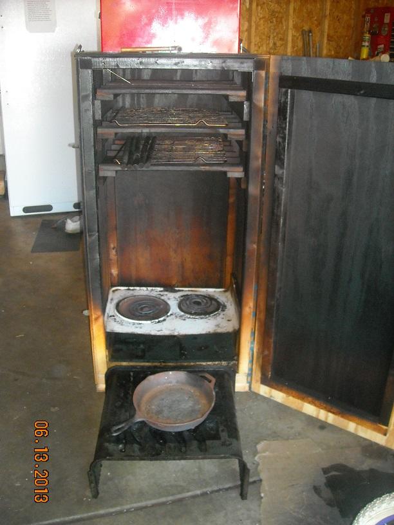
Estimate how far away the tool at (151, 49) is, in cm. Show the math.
Edges: (120, 49), (181, 49)
Physical size across the line of sight ≈ 22.0 cm
Size in the image = 181 − 120 = 61 px
Focal length ≈ 530 px
Distance = focal length × physical size ÷ size in the image = 530 × 22.0 ÷ 61 = 191.1 cm
